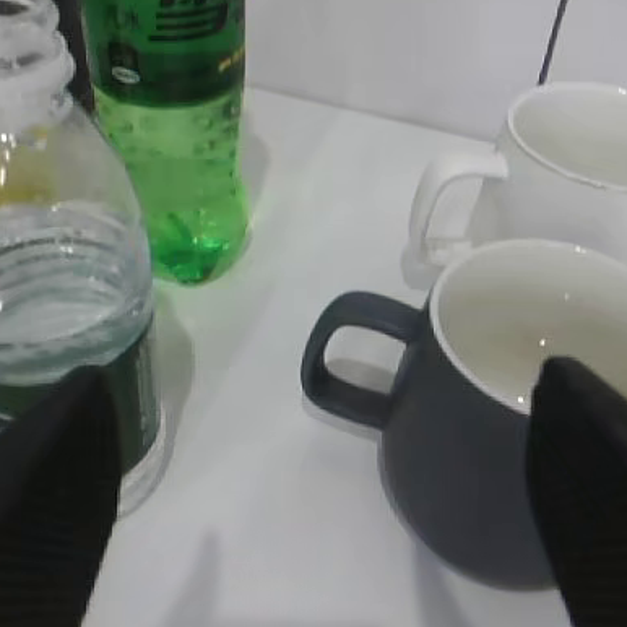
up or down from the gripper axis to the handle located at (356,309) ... down
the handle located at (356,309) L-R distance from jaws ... 1 centimeter right
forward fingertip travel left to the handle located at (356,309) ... 13 centimeters
